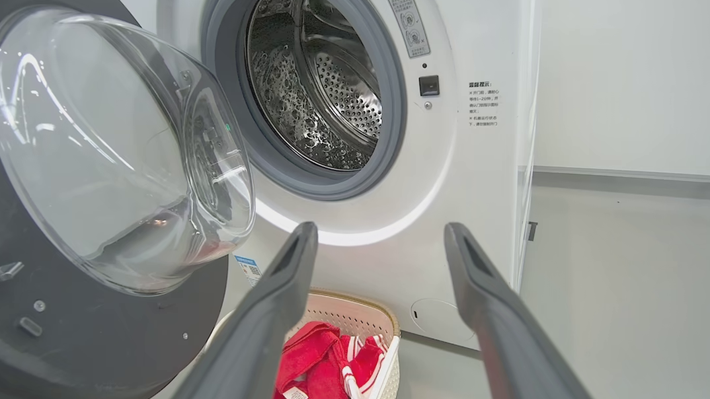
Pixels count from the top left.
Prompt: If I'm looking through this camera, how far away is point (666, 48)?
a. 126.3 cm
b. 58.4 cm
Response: b. 58.4 cm

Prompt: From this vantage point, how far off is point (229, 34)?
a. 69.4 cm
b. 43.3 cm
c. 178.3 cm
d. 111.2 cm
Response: b. 43.3 cm

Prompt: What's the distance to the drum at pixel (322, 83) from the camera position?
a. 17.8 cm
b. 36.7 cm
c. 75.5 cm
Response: c. 75.5 cm

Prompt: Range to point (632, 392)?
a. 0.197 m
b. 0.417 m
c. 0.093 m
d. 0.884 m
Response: b. 0.417 m

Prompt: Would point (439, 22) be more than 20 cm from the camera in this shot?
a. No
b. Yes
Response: b. Yes

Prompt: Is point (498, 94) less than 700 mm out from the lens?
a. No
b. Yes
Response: b. Yes

